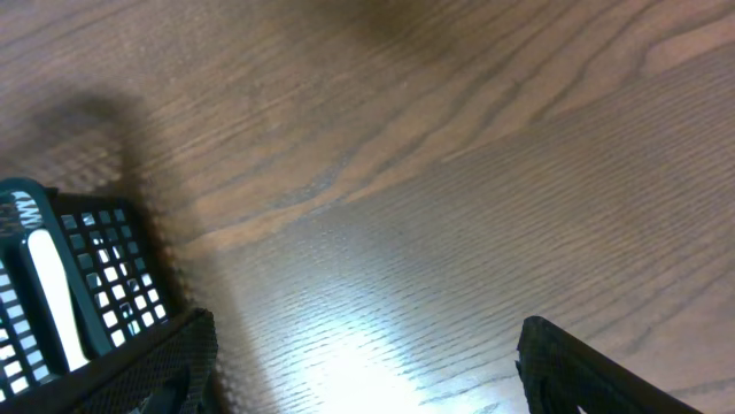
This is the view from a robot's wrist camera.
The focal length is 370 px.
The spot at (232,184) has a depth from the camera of 277 millimeters.
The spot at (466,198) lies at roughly 265 millimeters from the camera.
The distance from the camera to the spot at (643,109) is 251 millimeters.
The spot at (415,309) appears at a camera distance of 275 millimeters.
